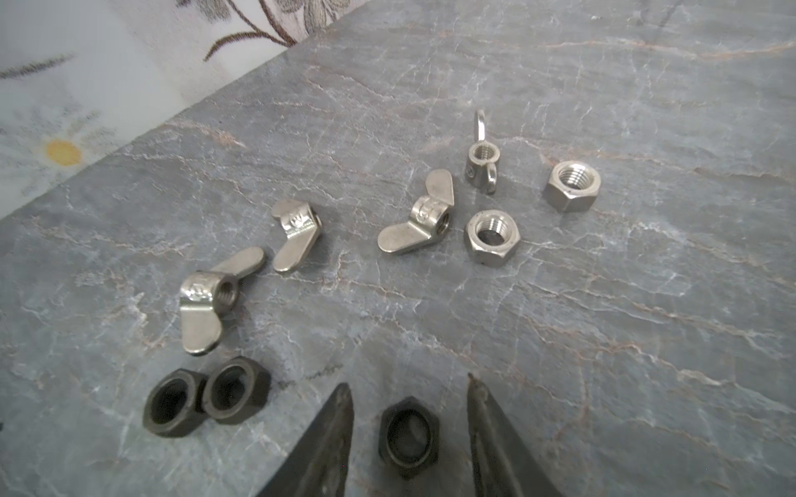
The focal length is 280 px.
Give the fingertip-relative position of the black hex nut at (175, 415), gripper frame. Give it in mm. Number only. Positive means left and down and forward.
(+95, +25, +12)
